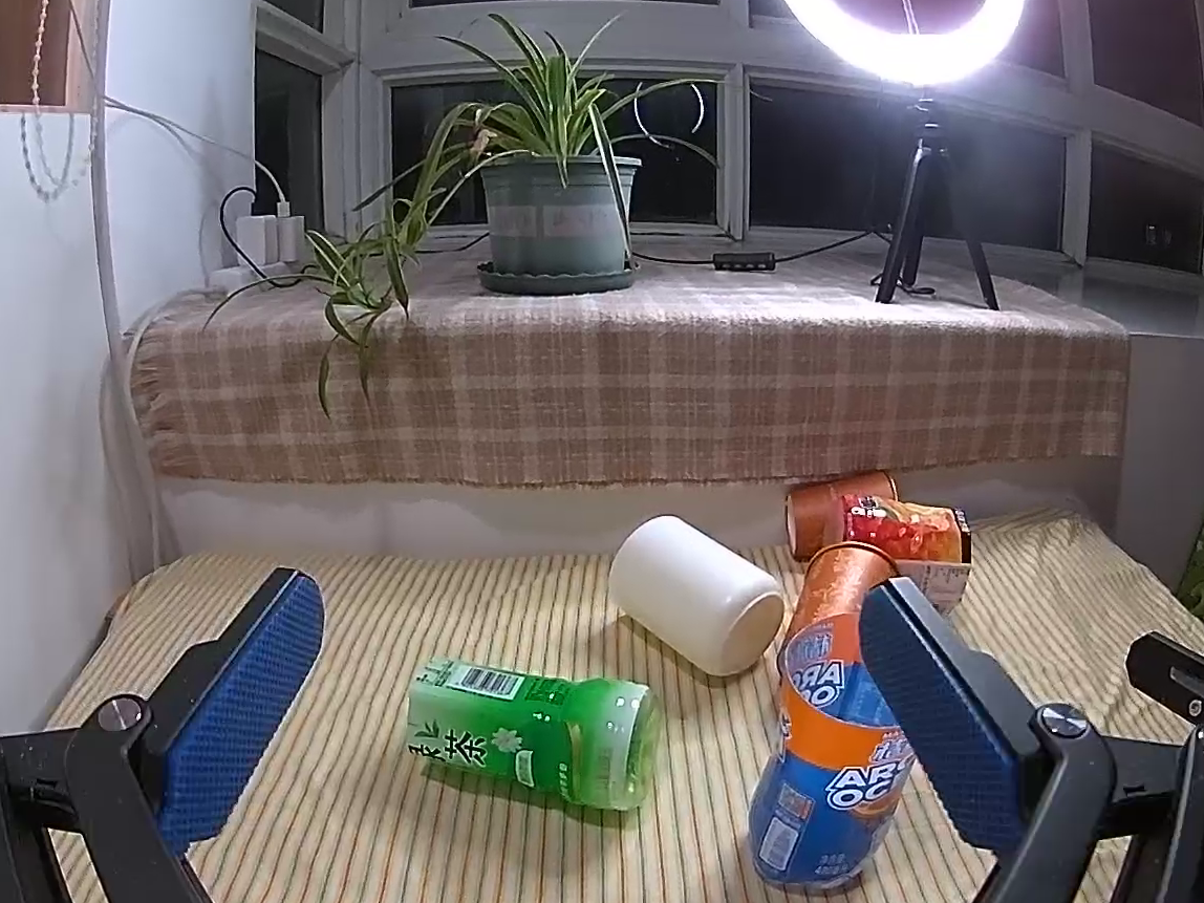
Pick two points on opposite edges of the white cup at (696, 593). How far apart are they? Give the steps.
True span ≈ 7.0 cm
Endpoints: (664, 642), (727, 547)
Span in the image = √((727 − 664)² + (642 − 547)²) = 114 px
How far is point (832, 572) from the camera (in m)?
0.373
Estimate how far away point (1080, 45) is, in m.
1.019
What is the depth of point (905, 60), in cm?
48.3
